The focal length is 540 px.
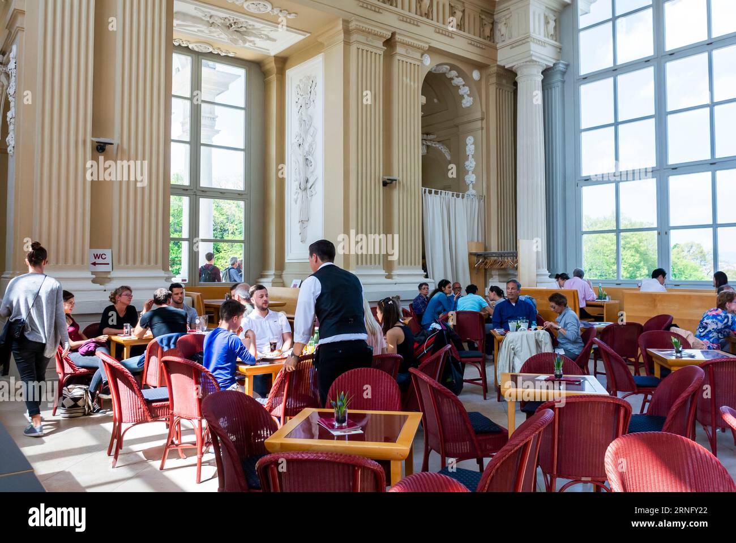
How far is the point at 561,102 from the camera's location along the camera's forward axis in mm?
11227

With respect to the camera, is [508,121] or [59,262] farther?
[508,121]

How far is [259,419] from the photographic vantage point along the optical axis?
2648mm

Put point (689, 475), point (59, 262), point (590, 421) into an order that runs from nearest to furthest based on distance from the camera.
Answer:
point (689, 475) < point (590, 421) < point (59, 262)

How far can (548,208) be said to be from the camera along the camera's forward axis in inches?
450

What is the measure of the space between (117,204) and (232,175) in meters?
3.84

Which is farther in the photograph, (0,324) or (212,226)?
(212,226)

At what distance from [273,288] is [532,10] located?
7.35 meters

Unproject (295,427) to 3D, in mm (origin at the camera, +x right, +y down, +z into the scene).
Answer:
(-336, 723, 2475)

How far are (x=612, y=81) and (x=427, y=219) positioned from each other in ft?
15.1

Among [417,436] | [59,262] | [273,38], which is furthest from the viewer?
[273,38]

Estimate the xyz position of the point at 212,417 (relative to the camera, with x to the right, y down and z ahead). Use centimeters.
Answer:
(-65, 61, 225)

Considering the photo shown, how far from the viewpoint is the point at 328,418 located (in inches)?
104

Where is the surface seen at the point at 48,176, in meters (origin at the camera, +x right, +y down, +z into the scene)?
(-3.63, -1.08, 6.09)

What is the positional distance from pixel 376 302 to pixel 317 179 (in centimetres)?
234

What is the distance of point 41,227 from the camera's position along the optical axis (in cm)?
605

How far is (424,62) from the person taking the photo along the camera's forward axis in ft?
32.3

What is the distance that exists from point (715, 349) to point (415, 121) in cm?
627

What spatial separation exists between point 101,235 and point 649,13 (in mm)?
10195

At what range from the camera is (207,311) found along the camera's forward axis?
919 centimetres

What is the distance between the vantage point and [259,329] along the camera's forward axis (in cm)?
495

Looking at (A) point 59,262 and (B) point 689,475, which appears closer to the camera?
(B) point 689,475

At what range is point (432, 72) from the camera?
1098 centimetres
